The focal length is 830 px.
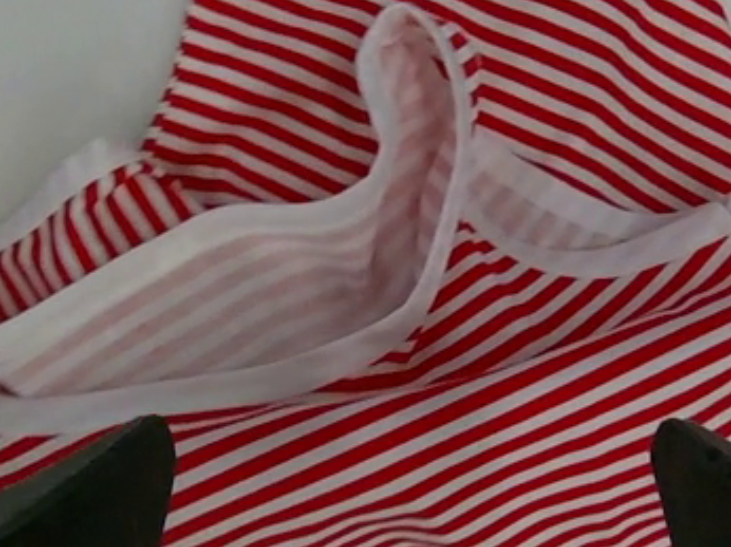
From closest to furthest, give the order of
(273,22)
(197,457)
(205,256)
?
(197,457), (205,256), (273,22)

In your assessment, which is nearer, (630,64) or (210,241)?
(210,241)

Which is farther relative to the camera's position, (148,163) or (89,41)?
(89,41)

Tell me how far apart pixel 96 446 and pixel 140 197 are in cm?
16.8

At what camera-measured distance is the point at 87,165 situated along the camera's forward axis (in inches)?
11.03

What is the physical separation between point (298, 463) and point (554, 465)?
8.0 cm

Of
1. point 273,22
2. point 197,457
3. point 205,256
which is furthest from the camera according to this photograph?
point 273,22

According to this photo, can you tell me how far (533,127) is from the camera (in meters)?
0.30

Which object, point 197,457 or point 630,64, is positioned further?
point 630,64

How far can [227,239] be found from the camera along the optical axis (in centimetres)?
27.4

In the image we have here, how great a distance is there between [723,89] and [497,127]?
86mm

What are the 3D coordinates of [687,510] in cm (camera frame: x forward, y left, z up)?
(13.1, -5.4, -3.9)

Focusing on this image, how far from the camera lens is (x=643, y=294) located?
0.28m

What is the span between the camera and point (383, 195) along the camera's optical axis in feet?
0.88

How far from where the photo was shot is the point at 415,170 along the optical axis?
0.27m

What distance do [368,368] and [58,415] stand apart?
10.1 cm

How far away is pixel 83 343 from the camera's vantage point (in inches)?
10.76

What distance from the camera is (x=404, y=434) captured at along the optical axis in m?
0.25

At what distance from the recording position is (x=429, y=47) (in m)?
0.27

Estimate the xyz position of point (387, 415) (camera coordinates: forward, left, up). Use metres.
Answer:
(0.249, -0.007, -0.043)

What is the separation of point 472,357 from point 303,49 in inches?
4.95

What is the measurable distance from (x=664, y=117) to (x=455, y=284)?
0.11 meters

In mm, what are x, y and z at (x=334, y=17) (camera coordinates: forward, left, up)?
(304, 10, 91)
